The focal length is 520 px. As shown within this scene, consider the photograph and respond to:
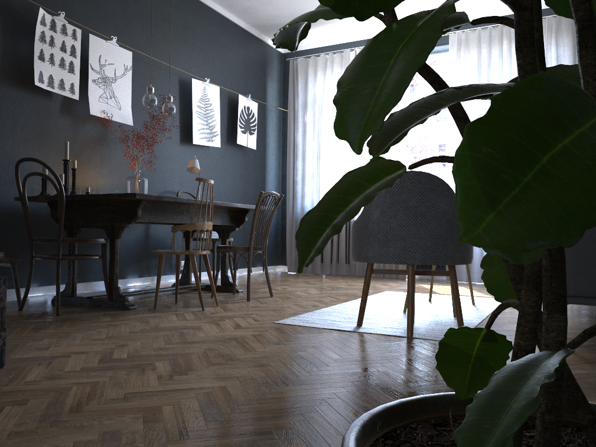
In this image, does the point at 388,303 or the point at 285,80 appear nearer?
the point at 388,303

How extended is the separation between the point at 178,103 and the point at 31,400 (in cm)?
414

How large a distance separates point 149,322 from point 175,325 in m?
0.18

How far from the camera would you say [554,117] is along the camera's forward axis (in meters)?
0.33

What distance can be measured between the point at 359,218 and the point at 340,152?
3.88m

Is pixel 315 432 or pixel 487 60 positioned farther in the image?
pixel 487 60

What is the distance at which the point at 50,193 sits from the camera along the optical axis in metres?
3.97

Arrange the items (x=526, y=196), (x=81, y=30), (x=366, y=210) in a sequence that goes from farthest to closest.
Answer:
(x=81, y=30) → (x=366, y=210) → (x=526, y=196)

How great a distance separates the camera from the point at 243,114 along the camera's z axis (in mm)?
6080

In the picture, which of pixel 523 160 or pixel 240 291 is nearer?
pixel 523 160

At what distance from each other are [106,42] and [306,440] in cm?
401

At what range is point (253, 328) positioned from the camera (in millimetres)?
2722

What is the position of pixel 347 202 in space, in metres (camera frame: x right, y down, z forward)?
(0.05, -0.02, 0.58)

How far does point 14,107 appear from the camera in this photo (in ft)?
12.2

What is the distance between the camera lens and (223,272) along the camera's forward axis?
175 inches

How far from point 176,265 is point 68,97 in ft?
5.49

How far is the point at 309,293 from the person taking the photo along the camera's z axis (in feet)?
14.6

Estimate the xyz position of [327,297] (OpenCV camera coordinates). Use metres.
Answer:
(0.23, 0.59, 4.12)

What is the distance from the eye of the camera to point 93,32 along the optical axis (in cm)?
433

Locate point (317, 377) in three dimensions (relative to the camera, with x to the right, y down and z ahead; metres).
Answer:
(0.07, 0.53, 1.81)

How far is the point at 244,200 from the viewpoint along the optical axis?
6.31 meters

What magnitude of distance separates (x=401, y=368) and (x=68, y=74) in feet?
11.2

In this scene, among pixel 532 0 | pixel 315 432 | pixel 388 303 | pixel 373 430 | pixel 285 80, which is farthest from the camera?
pixel 285 80
